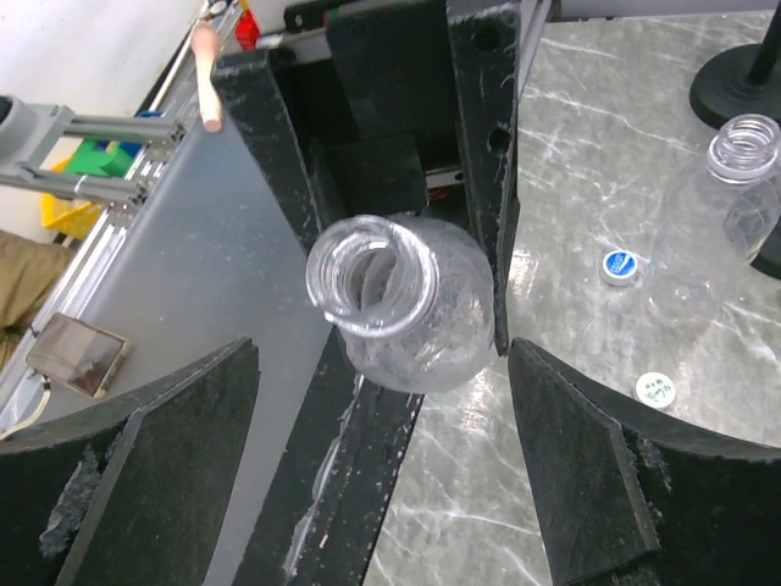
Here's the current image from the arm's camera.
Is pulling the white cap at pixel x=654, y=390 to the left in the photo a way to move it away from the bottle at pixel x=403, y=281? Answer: No.
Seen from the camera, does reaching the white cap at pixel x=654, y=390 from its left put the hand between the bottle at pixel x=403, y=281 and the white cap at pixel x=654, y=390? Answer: Yes.
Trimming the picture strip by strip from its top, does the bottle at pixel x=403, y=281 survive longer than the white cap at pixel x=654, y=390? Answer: No.
